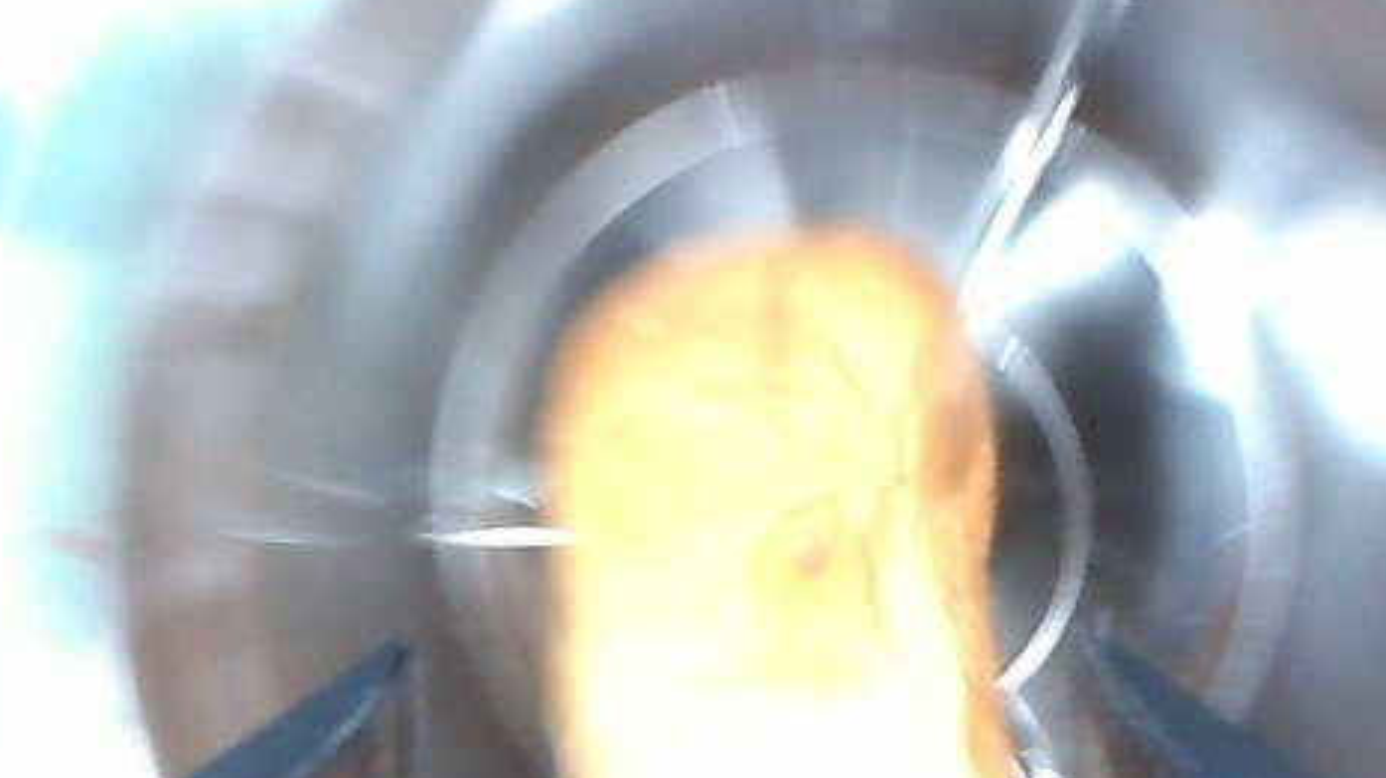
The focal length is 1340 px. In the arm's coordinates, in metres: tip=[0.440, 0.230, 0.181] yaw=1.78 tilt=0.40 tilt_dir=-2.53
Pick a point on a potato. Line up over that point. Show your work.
Potato: pixel (785, 639)
Going straight down, the gripper lands at: (767, 661)
Offset right in the picture ≈ 0.002 m
Offset up in the picture ≈ 0.003 m
Picture right, in the arm's axes = (cos(yaw), sin(yaw)) = (cos(1.78), sin(1.78)) = (-0.208, 0.978)
Picture up, in the arm's axes = (-sin(yaw), cos(yaw)) = (-0.978, -0.208)
Move = offset right × picture right + offset up × picture up = 0.002 × (-0.208, 0.978) + 0.003 × (-0.978, -0.208) = (-0.003, 0.001) m
Target = tip + move = (0.440, 0.230) + (-0.003, 0.001) = (0.437, 0.231) m
Distance to move = √((-0.003)² + 0.001²) = 0.003 m
Already lined up (within 0.02 m)? 0.003 < 0.02, so yes
